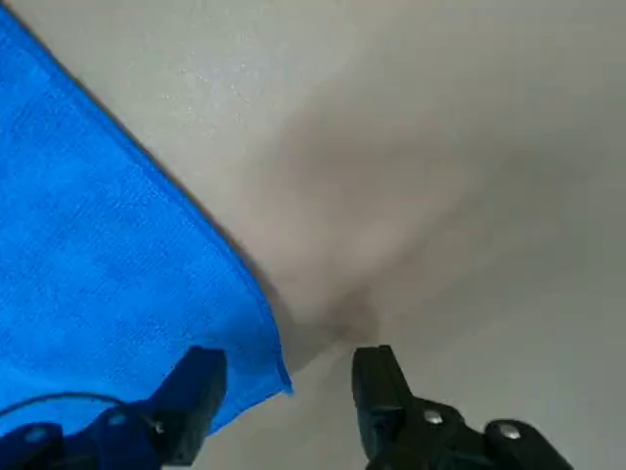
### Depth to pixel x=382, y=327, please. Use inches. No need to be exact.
About 6 inches

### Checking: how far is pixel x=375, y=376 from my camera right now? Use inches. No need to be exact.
About 5 inches

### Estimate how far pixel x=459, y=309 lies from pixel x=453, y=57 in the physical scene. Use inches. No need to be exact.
About 4 inches

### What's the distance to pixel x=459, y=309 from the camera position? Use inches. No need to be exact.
About 6 inches

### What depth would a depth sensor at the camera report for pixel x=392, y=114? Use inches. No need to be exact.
About 5 inches

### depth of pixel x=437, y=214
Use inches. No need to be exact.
About 6 inches

